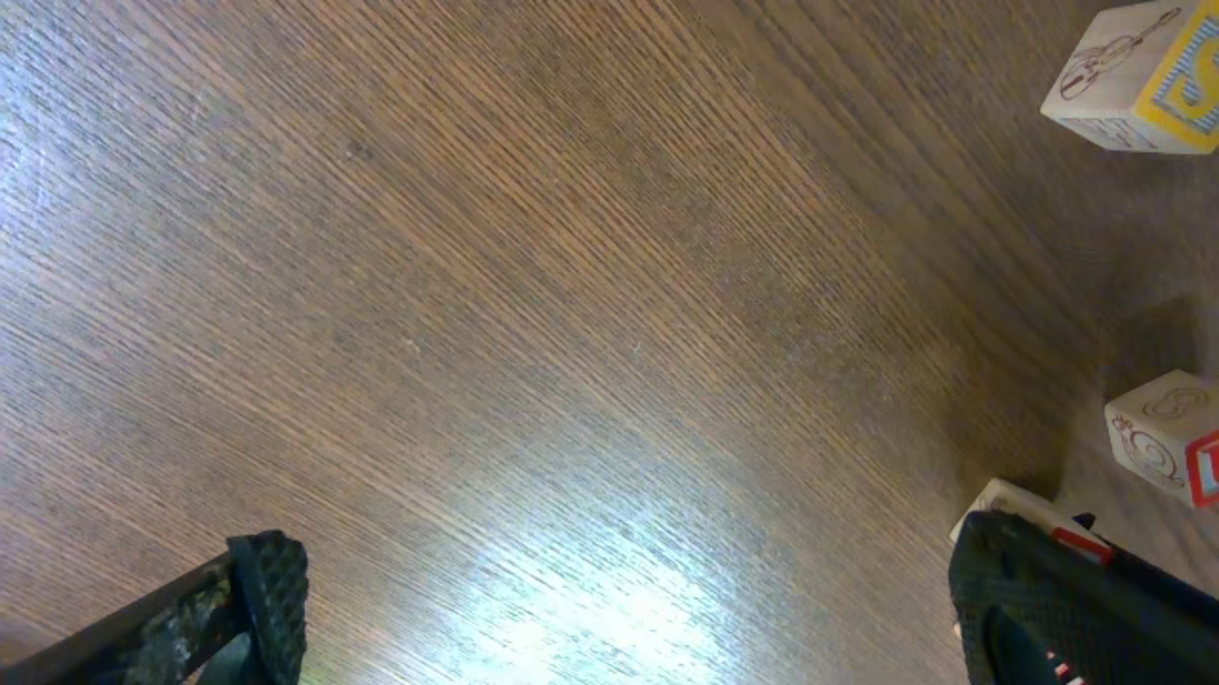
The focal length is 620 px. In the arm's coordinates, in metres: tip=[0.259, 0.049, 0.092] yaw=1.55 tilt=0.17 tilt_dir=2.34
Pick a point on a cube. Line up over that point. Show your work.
Cube: at (1162, 419)
Spot straight below the gripper: (568, 341)
Gap right in the picture ~ 0.203 m
Gap up in the picture ~ -0.029 m
Picture right, in the arm's axes = (cos(yaw), sin(yaw)) = (cos(1.55), sin(1.55)) = (0.021, 1.000)
Picture up, in the arm's axes = (-sin(yaw), cos(yaw)) = (-1.000, 0.021)
Move = gap right * picture right + gap up * picture up = 0.203 * (0.021, 1.000) + (-0.029) * (-1.000, 0.021) = (0.033, 0.202) m
New position = tip + move = (0.259, 0.049) + (0.033, 0.202) = (0.292, 0.251) m
Distance to move = sqrt(0.033**2 + 0.202**2) = 0.205 m
Lined up to begin with (within 0.02 m)? 0.205 >= 0.02, so no
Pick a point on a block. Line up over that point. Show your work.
Block: at (1132, 96)
Spot straight below the gripper: (568, 341)
Gap right in the picture ~ 0.145 m
Gap up in the picture ~ 0.073 m
Picture right, in the arm's axes = (cos(yaw), sin(yaw)) = (cos(1.55), sin(1.55)) = (0.021, 1.000)
Picture up, in the arm's axes = (-sin(yaw), cos(yaw)) = (-1.000, 0.021)
Move = gap right * picture right + gap up * picture up = 0.145 * (0.021, 1.000) + 0.073 * (-1.000, 0.021) = (-0.070, 0.147) m
New position = tip + move = (0.259, 0.049) + (-0.070, 0.147) = (0.189, 0.196) m
Distance to move = sqrt((-0.070)**2 + 0.147**2) = 0.163 m
Lined up to begin with (within 0.02 m)? 0.163 >= 0.02, so no
